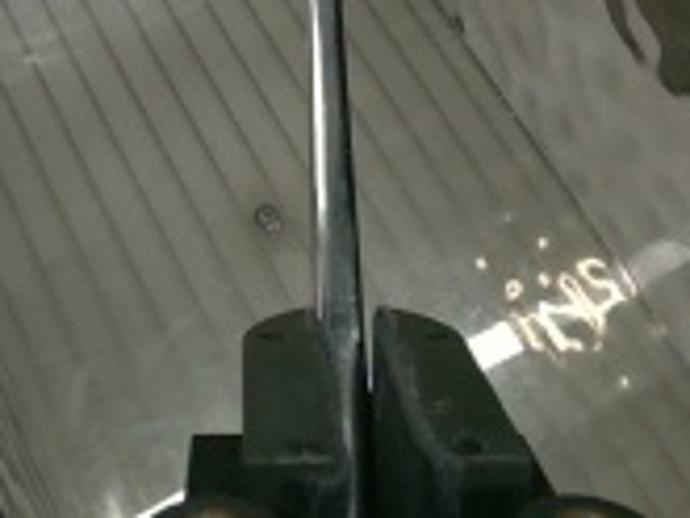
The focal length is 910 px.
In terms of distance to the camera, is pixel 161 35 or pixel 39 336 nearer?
pixel 39 336

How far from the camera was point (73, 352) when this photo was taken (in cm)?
21.2

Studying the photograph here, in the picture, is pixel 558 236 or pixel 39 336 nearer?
pixel 39 336

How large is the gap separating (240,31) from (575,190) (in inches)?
3.96

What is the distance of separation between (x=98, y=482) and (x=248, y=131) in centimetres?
10.0

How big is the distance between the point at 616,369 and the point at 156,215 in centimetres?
12.0

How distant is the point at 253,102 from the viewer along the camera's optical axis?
24.7 cm

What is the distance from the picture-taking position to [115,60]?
0.816 ft

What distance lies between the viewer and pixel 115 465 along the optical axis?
0.202 meters

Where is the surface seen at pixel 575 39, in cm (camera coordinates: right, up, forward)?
(5.2, 5.0, 21.6)

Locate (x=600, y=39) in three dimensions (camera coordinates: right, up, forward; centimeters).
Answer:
(5.5, 4.8, 20.8)

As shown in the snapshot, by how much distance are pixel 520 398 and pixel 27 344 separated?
0.119 meters

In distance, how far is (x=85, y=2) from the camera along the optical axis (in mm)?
256

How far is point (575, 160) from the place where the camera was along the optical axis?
0.769 feet

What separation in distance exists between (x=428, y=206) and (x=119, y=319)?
0.275ft

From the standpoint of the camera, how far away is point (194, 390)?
211 millimetres

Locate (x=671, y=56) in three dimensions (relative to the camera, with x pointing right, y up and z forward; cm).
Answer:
(6.5, 4.0, 19.0)

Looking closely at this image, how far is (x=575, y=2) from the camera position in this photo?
0.692ft

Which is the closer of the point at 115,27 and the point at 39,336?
the point at 39,336

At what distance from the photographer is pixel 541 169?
24.5 centimetres

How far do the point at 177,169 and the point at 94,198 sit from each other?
0.90 inches
